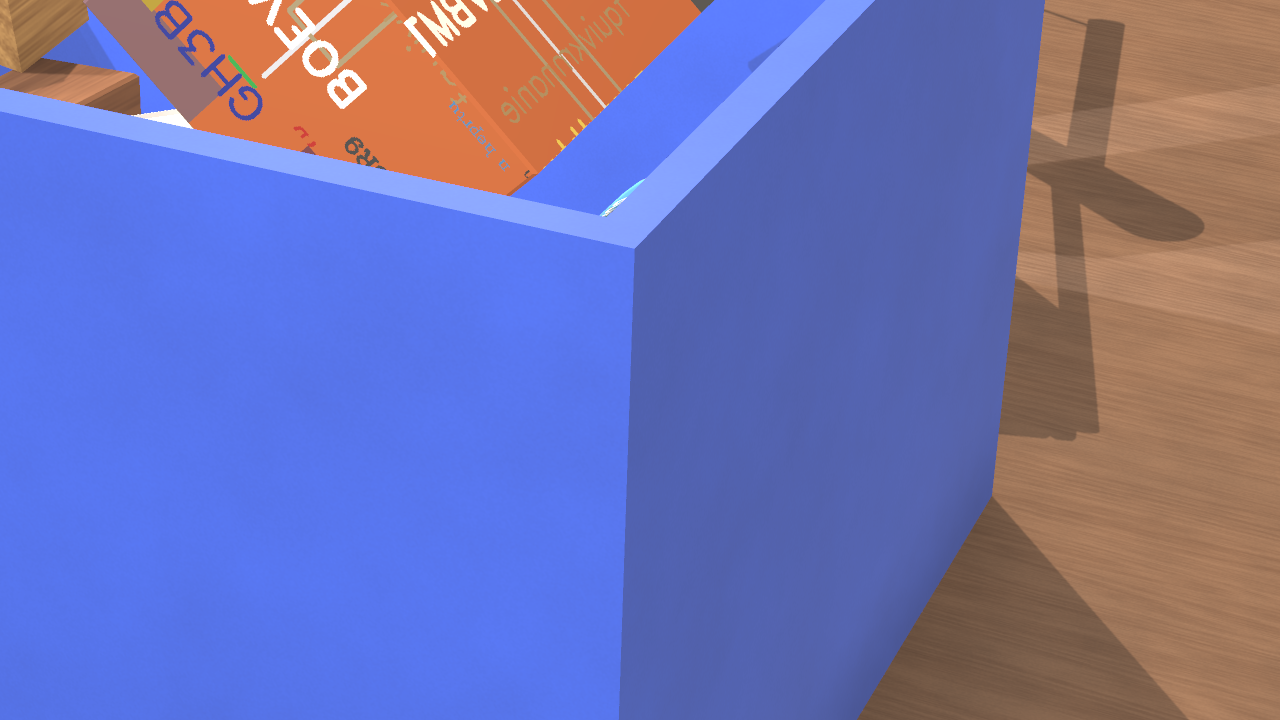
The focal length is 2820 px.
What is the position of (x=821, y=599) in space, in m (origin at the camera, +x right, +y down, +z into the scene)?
(0.045, 0.059, 0.700)

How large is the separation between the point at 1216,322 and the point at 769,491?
0.380m

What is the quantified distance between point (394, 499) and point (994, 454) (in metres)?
0.331

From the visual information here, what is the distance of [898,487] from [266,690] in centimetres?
21.2

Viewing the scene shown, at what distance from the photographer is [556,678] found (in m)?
0.570

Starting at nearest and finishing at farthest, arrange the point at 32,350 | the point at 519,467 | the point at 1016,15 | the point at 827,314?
the point at 519,467, the point at 32,350, the point at 827,314, the point at 1016,15

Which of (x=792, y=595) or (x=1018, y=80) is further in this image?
(x=1018, y=80)

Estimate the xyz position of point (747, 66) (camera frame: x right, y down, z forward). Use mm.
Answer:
(31, -86, 824)

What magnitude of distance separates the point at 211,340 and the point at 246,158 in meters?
0.042

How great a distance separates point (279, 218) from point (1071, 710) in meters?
0.317

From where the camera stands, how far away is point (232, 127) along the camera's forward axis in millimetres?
629

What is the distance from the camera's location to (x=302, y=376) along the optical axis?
0.561 metres

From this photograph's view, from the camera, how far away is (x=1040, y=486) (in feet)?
2.864

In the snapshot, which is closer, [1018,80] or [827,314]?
[827,314]

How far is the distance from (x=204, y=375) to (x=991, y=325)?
0.309m

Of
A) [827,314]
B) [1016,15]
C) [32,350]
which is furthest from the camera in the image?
[1016,15]

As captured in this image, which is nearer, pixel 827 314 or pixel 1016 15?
pixel 827 314

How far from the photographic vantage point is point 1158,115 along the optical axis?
1.127 m

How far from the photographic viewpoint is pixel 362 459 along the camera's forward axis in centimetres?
56.5

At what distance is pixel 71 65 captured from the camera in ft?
2.725

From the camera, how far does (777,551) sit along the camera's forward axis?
65.2cm

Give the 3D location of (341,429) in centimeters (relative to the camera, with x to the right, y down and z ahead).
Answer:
(-6.0, 1.4, 56.4)

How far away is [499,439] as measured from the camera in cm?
54.9
